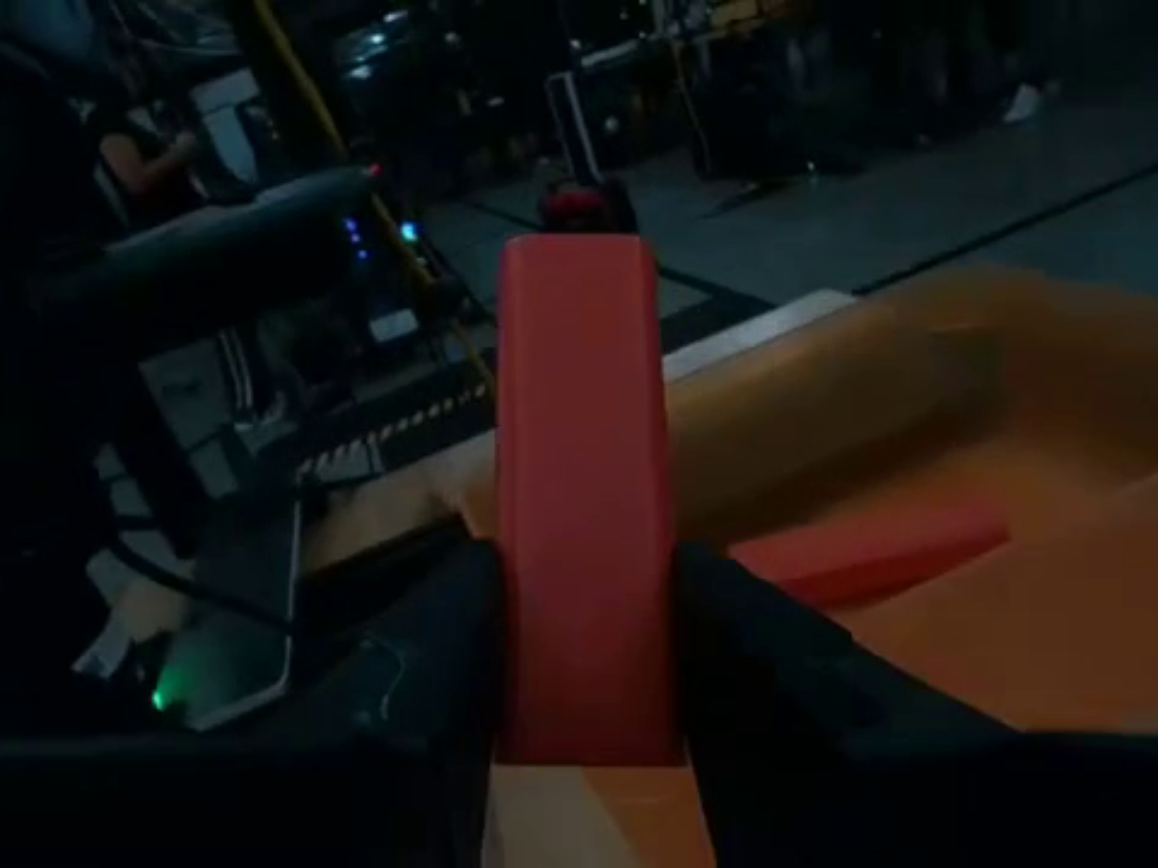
| the red block @ (582,459) est. width | 2 centimeters |
| the red block @ (582,459) depth from viewpoint | 10 centimeters |
| longest side of the red block @ (582,459) | 7 centimeters |
